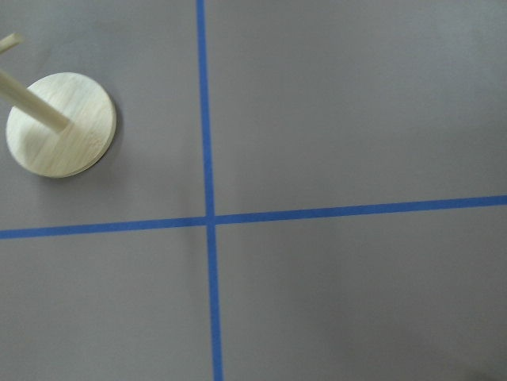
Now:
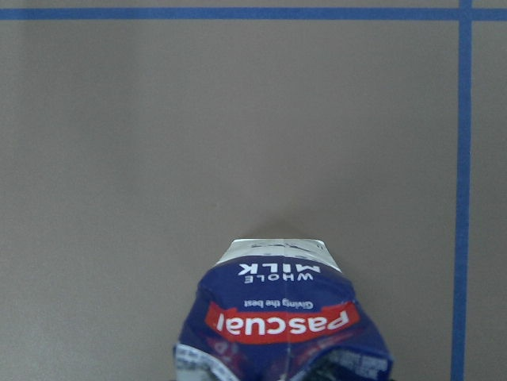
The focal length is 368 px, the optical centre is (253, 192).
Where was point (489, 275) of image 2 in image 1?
out of view
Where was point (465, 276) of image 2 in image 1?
out of view
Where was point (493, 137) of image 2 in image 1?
out of view
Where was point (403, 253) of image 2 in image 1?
out of view
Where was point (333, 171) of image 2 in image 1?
out of view
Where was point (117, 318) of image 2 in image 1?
out of view
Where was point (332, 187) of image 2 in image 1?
out of view
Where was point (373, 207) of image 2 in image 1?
out of view
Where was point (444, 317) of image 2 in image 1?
out of view
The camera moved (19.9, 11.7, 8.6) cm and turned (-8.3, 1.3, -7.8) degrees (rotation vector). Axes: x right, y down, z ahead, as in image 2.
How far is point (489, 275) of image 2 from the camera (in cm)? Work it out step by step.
Match in image 1: out of view, so can't triangulate
Depth ≈ 28.7 cm
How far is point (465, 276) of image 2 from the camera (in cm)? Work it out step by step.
Match in image 1: out of view, so can't triangulate
Depth ≈ 28.8 cm
